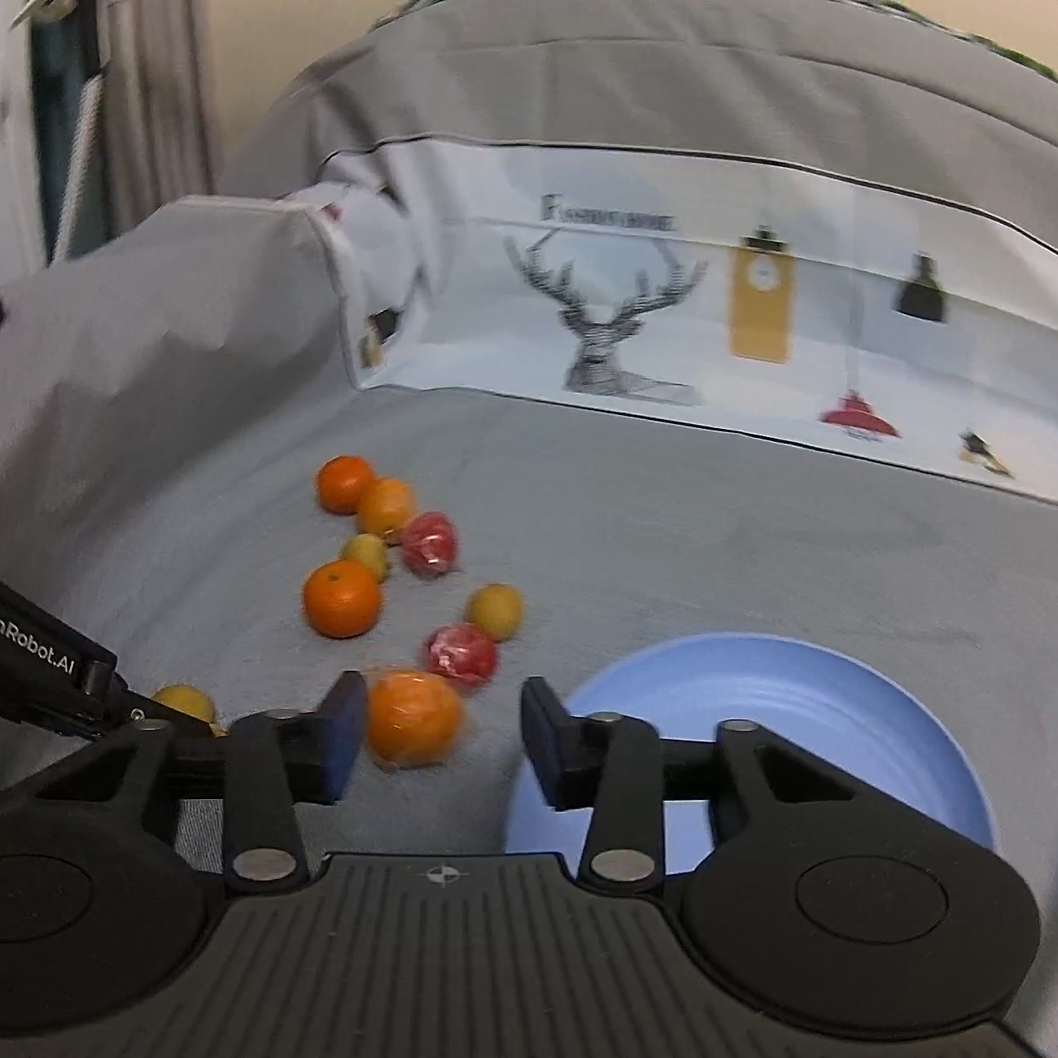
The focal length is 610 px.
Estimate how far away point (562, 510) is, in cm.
37.3
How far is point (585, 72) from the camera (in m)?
0.460
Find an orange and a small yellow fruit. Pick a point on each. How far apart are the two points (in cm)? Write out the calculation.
Orange: at (339, 596), depth ≈ 28.2 cm
Small yellow fruit: at (493, 608), depth ≈ 28.2 cm
Offset in the image plane ≈ 7.2 cm
Depth offset = 28.2 − 28.2 = 0.0 cm
Total distance = √(offset in the image plane² + depth offset²) = √(7.2² + 0.0²) = 7.2 cm
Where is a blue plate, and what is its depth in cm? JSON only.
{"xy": [815, 696], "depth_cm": 23.0}
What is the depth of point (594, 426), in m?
0.460
